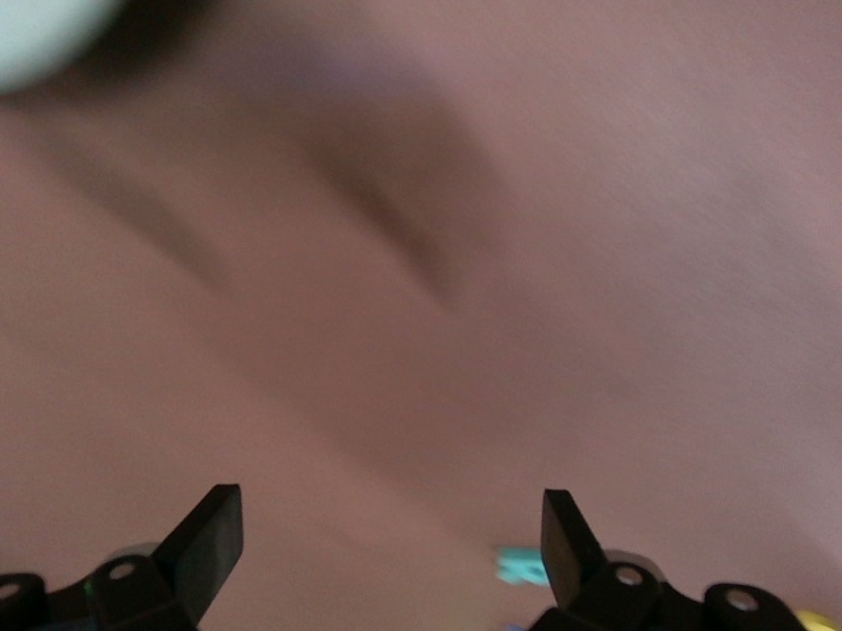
(1) From this vantage point, how far off is the teal letter seen at (522, 565)? (Unit: metres)
Solution: 0.317 m
(2) How should I move — left/right, up/down — so the gripper aims at the teal letter seen at (522, 565)? (Unit: metres)
Solution: 0.071 m to the right, 0.104 m down
